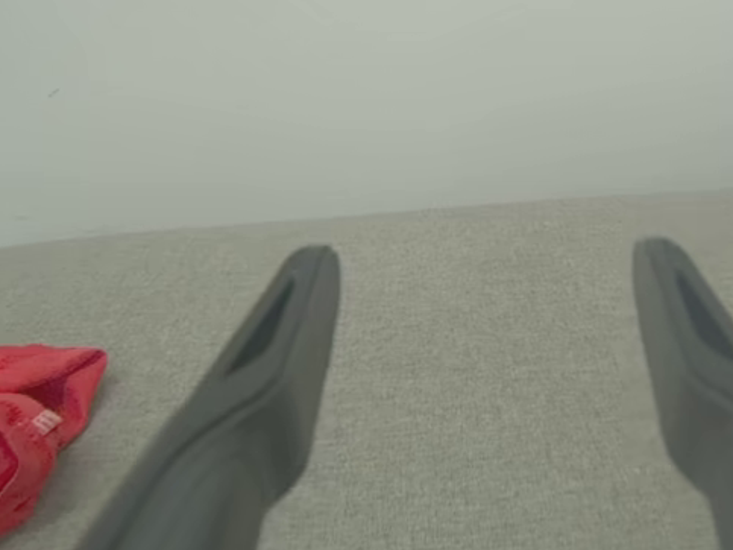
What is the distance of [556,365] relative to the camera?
31.7 centimetres

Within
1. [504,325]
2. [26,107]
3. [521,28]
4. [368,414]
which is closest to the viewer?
[368,414]

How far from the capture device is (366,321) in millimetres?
368

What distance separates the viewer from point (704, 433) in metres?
0.07

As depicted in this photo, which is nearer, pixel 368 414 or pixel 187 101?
pixel 368 414

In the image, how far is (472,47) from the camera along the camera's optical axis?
0.59m

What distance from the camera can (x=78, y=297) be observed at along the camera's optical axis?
43.8 centimetres

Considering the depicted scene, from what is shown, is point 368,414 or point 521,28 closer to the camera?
point 368,414

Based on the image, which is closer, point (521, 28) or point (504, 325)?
point (504, 325)

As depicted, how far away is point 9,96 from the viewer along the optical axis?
0.65m

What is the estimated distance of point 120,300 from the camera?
0.43 meters

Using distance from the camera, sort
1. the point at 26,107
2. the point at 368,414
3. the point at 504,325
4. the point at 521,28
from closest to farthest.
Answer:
the point at 368,414 → the point at 504,325 → the point at 521,28 → the point at 26,107

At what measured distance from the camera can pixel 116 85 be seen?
2.083ft

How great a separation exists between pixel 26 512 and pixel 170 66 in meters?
0.42

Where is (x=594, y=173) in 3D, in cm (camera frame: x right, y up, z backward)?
(20.2, 9.0, -64.1)

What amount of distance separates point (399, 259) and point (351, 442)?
0.14m

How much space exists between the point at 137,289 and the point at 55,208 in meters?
0.31

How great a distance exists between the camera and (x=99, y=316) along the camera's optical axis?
41.1cm

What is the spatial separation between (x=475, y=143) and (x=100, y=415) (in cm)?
39.5

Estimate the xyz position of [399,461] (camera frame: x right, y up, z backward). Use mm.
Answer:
(13, -69, -288)

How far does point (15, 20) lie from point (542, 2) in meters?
0.41

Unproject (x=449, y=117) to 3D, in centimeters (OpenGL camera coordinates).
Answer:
(7.0, 13.4, -62.6)

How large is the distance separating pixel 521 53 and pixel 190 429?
567mm
